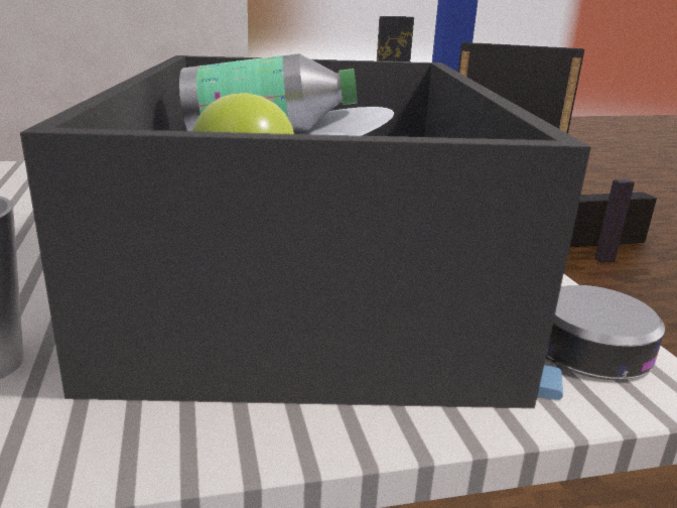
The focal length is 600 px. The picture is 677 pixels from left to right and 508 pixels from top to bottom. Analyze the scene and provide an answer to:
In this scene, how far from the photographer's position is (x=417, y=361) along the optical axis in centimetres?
37.5

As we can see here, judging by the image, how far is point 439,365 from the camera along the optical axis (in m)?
0.38

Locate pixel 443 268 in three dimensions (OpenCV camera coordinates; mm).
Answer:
(60, 8, 350)

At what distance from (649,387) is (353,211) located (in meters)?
0.25

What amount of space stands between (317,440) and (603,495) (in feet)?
4.12

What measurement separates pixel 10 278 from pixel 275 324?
0.17 metres

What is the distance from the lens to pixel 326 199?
1.083 ft

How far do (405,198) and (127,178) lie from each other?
0.15 meters

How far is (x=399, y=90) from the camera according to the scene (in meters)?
0.69

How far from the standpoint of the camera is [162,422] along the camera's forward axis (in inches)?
14.20

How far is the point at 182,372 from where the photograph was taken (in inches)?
14.62

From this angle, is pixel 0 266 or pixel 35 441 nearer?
pixel 35 441

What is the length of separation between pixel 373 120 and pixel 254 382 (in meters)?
0.24

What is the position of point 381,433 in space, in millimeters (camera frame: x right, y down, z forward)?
(26, 108, 363)

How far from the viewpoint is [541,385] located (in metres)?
0.40

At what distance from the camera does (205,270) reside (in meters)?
0.34

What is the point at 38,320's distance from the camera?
0.46 metres

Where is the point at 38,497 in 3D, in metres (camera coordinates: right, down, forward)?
(-0.154, 0.125, 0.303)

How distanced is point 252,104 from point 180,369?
167 millimetres
